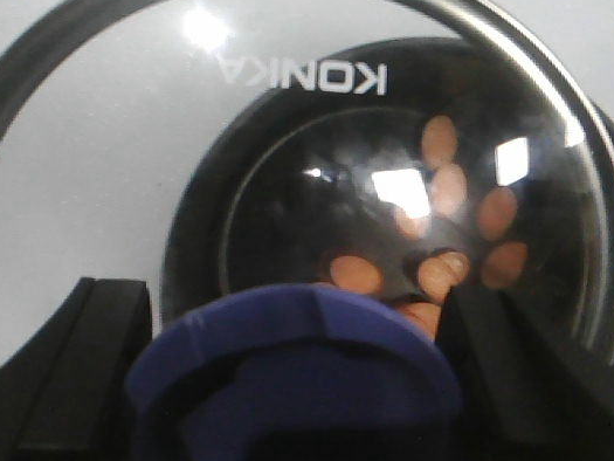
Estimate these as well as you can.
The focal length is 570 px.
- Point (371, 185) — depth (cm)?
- 27.6 cm
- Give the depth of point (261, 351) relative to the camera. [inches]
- 3.6 in
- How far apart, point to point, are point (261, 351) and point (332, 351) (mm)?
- 11 mm
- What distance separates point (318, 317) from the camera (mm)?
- 92 mm
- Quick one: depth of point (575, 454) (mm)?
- 79 mm
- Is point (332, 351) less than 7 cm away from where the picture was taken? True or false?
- false
